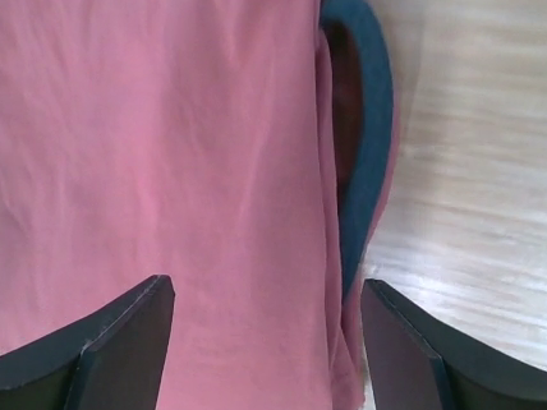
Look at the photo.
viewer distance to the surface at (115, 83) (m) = 0.233
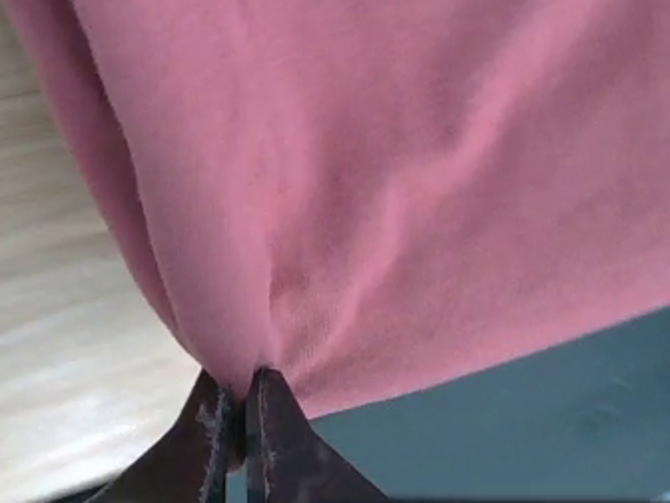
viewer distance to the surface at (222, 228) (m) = 0.141
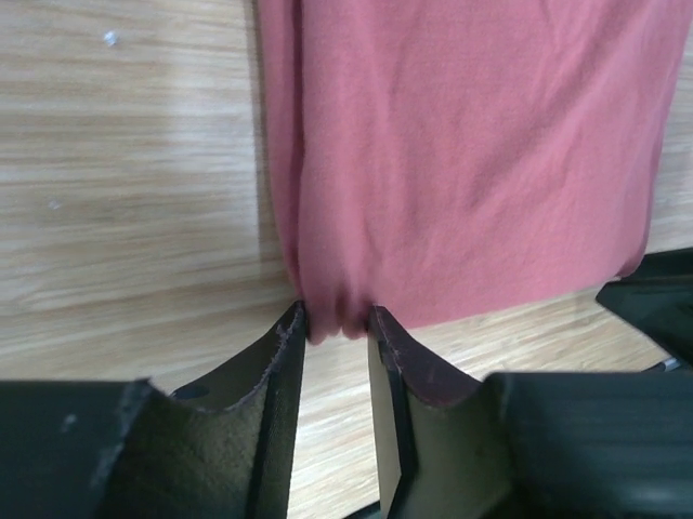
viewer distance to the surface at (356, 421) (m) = 0.184
